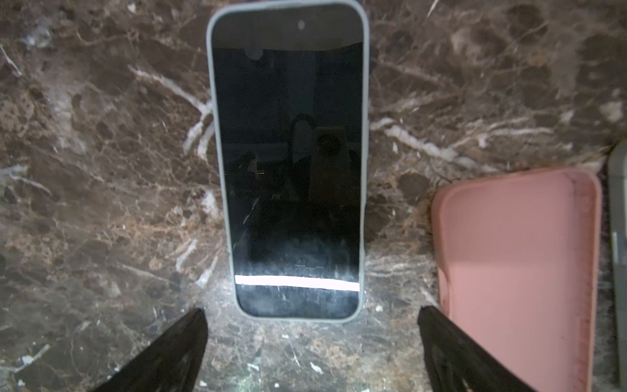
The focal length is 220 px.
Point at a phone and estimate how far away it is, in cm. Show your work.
Location: (288, 51)
Opposite edges: (218, 160), (366, 160)
Span in the image = 366 − 218 = 148 px
Real span ≈ 7.5 cm
Depth = focal length × real span ÷ span in the image = 220 × 7.5 ÷ 148 = 11.1 cm
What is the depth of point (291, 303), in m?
0.12
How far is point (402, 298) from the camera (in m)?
0.13
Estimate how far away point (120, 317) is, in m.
0.14
